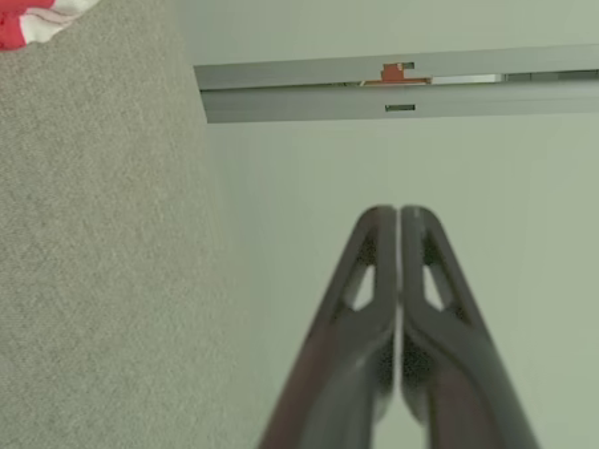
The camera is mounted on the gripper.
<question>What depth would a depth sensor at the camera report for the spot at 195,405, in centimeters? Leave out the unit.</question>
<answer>39.9</answer>
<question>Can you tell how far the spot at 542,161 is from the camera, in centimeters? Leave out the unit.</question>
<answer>76.0</answer>
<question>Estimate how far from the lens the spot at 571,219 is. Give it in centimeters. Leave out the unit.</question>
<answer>79.7</answer>
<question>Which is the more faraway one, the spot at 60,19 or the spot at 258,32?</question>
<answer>spot at 258,32</answer>
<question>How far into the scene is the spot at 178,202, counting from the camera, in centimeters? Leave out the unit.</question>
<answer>38.4</answer>
